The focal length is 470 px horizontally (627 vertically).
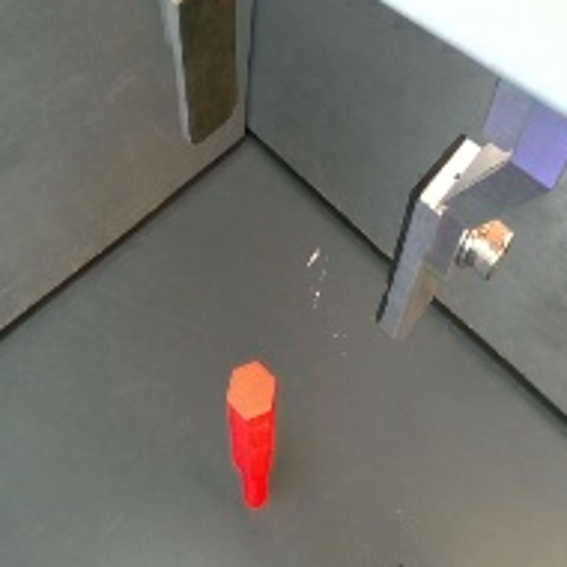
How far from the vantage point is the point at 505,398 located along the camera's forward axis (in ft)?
1.062

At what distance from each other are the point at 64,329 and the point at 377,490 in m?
0.235

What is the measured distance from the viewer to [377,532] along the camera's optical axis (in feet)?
0.911

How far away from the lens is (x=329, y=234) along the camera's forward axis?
390mm

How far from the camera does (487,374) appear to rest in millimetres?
332

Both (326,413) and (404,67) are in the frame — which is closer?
(326,413)

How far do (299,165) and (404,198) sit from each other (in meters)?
0.098

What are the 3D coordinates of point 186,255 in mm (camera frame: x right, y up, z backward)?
(-78, 17, -374)

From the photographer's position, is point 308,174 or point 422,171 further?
point 308,174

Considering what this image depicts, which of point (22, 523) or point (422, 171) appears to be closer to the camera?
point (22, 523)

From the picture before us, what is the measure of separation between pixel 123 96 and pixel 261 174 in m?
0.125

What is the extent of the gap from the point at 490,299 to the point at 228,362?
189mm

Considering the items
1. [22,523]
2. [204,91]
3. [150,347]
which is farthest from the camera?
[150,347]

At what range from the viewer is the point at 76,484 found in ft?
0.928

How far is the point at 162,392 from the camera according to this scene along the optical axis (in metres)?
0.316

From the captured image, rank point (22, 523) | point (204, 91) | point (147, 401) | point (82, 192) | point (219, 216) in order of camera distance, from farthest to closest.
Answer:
point (219, 216) → point (82, 192) → point (147, 401) → point (22, 523) → point (204, 91)

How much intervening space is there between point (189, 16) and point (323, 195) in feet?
0.962

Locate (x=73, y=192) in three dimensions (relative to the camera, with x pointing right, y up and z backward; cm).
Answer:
(-16.1, 5.2, -35.1)

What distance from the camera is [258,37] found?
0.412m

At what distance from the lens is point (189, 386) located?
0.319 meters

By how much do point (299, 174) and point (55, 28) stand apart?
0.210 metres

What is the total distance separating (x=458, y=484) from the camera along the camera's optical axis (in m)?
0.294

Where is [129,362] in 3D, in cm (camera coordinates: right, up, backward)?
(-10.9, -4.2, -32.6)
